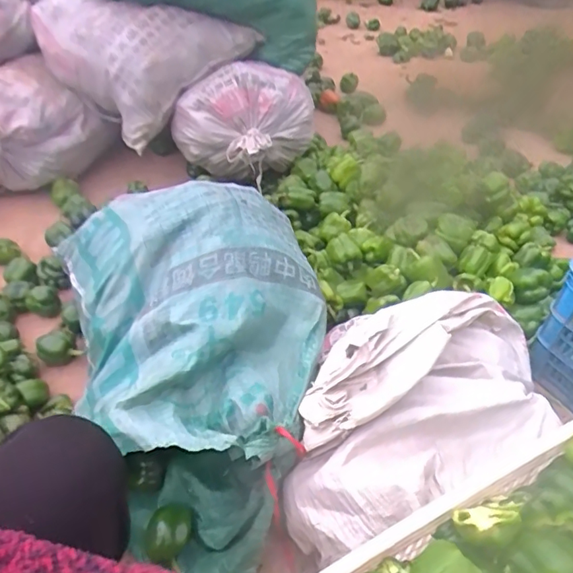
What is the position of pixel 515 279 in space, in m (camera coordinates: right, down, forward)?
(0.493, -0.015, 1.119)

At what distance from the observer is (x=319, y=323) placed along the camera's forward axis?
0.910 m

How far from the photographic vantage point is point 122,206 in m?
1.032

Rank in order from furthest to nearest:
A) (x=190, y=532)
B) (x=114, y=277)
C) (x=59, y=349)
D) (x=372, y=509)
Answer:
(x=59, y=349) > (x=114, y=277) > (x=190, y=532) > (x=372, y=509)

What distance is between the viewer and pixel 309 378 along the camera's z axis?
2.780 ft

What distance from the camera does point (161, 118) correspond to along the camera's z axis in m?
1.370

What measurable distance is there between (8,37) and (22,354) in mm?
1029

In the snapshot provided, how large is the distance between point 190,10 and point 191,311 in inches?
39.03

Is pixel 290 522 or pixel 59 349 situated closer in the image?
pixel 290 522

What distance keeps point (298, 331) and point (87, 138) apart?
0.975 meters

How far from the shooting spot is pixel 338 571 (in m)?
0.549

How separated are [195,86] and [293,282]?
30.21 inches

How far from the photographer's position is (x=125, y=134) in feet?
4.335

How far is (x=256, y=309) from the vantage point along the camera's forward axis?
881mm

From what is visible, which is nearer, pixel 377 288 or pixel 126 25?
pixel 377 288

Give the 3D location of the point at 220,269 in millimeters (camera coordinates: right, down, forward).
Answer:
(-112, -29, 888)

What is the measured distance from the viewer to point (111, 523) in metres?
0.486

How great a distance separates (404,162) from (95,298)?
902 mm

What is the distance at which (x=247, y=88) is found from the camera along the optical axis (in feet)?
4.377

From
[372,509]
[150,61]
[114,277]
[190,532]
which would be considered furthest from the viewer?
[150,61]

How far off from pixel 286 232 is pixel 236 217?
0.114m

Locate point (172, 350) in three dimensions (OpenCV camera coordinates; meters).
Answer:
(-0.178, 0.100, 0.813)
